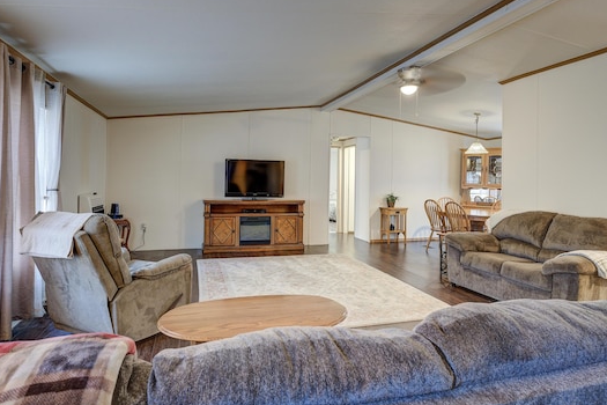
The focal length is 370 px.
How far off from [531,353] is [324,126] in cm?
665

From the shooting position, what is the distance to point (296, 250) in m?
6.41

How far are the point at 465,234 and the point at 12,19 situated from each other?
4.60m

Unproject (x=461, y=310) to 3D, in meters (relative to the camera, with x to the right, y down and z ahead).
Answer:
(0.34, 0.23, 0.82)

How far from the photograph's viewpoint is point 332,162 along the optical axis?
991cm

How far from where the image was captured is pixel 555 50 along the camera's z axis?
3671 mm

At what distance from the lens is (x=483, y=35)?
306cm

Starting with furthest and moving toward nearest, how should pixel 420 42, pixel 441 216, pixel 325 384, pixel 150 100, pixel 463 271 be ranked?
pixel 441 216 > pixel 150 100 > pixel 463 271 > pixel 420 42 > pixel 325 384

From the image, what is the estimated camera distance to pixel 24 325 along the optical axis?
10.2ft

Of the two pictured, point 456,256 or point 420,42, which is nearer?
point 420,42

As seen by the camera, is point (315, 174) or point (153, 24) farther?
point (315, 174)

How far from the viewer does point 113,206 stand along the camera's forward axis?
5.95m

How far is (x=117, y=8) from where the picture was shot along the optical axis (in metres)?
2.34

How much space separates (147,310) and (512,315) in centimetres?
263

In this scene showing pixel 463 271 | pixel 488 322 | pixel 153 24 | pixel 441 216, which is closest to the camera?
pixel 488 322

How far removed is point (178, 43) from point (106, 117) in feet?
12.0

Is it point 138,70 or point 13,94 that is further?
point 138,70

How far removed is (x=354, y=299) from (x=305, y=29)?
8.56 feet

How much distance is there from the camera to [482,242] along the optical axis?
14.1 ft

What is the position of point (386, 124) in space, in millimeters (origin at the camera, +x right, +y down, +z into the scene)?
(1747, -1646, 7770)

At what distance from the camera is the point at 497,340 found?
2.47ft

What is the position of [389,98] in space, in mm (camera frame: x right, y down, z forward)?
(1445, -1754, 6235)

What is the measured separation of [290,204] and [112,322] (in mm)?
4123
